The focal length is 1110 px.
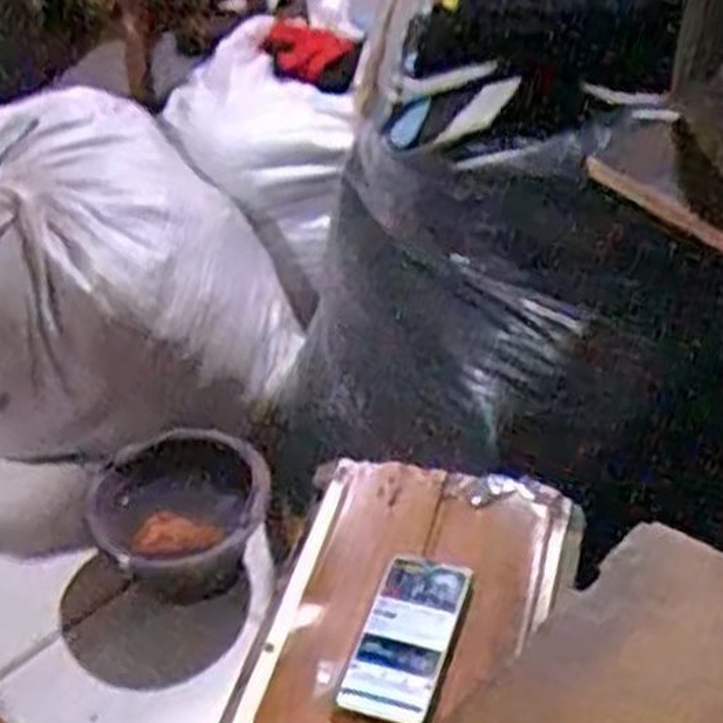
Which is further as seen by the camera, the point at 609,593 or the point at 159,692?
the point at 159,692

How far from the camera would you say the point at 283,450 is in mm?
1649

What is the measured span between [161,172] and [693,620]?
1.272m

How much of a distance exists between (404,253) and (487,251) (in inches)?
5.60

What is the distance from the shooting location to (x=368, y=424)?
153.0 centimetres

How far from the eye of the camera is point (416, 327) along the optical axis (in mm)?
1365

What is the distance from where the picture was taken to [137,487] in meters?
1.612

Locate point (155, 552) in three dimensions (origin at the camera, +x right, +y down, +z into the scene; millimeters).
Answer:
(-304, 282, 1615)

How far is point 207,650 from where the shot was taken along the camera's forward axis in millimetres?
1583

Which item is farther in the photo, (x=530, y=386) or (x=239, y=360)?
(x=239, y=360)

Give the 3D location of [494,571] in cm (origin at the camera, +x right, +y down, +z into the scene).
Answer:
(11.2, 17.6, 91.9)

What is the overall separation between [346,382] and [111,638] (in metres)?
0.513

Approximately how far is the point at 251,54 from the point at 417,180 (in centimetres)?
89.4

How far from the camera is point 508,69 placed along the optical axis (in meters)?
1.174

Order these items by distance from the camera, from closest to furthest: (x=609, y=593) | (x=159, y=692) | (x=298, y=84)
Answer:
(x=609, y=593) < (x=159, y=692) < (x=298, y=84)

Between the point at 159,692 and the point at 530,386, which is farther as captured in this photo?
the point at 159,692

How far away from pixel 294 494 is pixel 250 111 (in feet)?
2.327

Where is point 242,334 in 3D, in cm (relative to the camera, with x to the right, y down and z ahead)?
(-17.8, -4.0, 165.5)

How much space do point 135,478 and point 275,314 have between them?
1.063ft

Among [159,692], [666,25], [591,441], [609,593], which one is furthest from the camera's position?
[159,692]

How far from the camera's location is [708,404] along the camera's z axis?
118.0 centimetres

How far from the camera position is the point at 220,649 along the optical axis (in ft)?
5.194

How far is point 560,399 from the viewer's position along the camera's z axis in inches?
50.02
